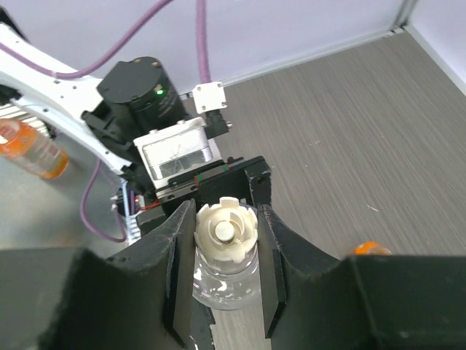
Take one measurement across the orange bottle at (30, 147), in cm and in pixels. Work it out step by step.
True size ≈ 8.4 cm
Edges: (19, 166), (39, 133)
Size in the image = √((39 - 19)² + (166 - 133)²) = 39 px
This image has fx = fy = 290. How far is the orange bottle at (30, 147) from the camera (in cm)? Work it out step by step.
Depth = focal length × true size / size in the image = 290 × 8.4 / 39 = 62.5 cm
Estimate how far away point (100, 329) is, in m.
0.048
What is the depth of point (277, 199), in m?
0.607
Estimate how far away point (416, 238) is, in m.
0.538
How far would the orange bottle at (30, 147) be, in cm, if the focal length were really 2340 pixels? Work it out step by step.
Depth = focal length × true size / size in the image = 2340 × 8.4 / 39 = 504.0 cm
